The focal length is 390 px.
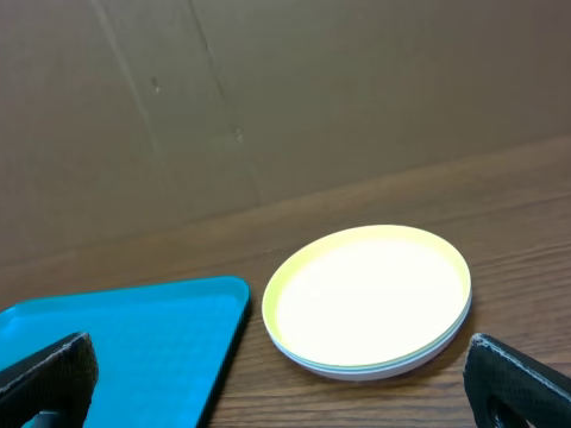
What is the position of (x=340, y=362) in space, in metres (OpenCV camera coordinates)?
(0.044, 0.118, 0.308)

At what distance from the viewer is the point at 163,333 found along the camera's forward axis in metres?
0.419

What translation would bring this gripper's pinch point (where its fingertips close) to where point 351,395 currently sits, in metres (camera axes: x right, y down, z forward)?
(0.051, 0.100, 0.191)

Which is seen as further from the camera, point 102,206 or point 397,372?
point 102,206

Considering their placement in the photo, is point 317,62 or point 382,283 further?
point 317,62

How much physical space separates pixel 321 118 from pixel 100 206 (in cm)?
43.4

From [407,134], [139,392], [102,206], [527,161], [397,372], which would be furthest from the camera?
[102,206]

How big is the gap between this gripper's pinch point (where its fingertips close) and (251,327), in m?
0.303

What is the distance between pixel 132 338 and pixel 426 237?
334mm

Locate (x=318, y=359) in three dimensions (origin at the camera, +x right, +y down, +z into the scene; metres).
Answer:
(0.027, 0.119, 0.315)

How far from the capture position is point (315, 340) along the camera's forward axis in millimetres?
335

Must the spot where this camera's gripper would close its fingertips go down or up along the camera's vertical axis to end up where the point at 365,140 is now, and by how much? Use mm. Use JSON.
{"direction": "up", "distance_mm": 147}

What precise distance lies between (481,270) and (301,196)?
0.329 meters

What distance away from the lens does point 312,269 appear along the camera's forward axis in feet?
1.356

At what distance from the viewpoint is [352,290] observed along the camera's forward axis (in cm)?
37.8

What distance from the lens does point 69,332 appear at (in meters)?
0.477

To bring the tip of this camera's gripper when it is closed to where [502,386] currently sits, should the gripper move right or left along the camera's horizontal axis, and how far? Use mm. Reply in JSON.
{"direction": "right", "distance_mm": 47}

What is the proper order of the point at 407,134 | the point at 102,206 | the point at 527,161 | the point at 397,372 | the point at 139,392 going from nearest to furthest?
the point at 397,372, the point at 139,392, the point at 527,161, the point at 407,134, the point at 102,206

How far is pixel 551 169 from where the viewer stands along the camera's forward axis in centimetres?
48.1

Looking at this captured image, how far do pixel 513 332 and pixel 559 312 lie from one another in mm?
41

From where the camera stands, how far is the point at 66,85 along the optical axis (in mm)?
610

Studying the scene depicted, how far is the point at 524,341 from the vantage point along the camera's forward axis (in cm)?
28.4

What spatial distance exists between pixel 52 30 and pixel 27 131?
0.183m

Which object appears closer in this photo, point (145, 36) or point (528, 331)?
point (528, 331)

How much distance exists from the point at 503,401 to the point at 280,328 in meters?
0.277

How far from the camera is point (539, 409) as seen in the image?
0.070m

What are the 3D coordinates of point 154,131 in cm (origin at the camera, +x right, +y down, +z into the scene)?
(-21.6, -13.6, 62.9)
